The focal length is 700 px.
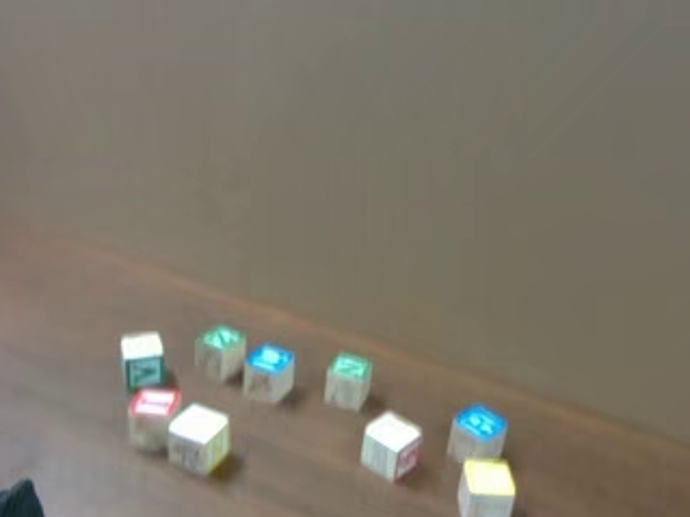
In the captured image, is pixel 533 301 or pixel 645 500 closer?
pixel 645 500

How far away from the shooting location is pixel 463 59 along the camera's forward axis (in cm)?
55.0

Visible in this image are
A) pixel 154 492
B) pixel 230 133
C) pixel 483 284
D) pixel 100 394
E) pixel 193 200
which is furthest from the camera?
pixel 193 200

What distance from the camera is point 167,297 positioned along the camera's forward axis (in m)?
0.710

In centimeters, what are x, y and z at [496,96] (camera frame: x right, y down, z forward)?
(11.9, -12.7, 54.7)

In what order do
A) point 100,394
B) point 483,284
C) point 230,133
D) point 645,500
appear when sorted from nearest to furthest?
point 645,500 → point 100,394 → point 483,284 → point 230,133

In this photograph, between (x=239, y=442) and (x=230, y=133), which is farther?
(x=230, y=133)

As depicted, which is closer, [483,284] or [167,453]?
[167,453]

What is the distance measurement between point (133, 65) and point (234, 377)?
33.3 centimetres

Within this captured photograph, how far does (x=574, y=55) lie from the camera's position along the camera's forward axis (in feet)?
1.675

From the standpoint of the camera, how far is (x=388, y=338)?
66.5 centimetres

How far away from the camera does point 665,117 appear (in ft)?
1.623

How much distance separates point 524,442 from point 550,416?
0.050 meters

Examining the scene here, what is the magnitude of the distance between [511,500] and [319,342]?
0.260 meters

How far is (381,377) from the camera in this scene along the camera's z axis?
1.996 feet

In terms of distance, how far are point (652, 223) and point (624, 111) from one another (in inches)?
3.46

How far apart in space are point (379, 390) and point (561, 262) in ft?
0.604

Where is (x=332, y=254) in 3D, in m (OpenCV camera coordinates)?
(-0.011, -0.004, 0.666)

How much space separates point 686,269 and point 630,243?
0.149 ft

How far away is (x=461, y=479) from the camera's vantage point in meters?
0.466

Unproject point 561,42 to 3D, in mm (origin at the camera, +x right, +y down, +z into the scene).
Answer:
(160, -160, 512)

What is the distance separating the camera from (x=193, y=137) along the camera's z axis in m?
0.698

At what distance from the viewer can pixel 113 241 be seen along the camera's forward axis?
0.796 metres
